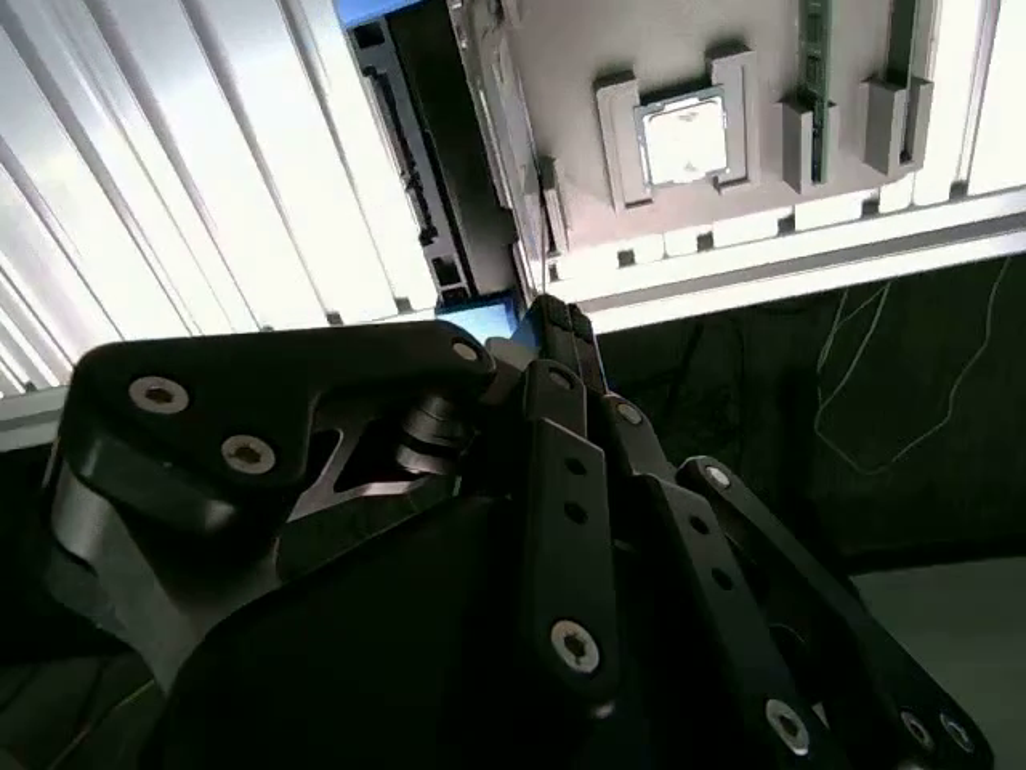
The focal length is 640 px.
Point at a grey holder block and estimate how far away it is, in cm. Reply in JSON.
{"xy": [618, 97], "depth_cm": 26.1}
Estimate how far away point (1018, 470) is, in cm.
151.6
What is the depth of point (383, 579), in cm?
7.2
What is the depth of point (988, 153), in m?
0.289
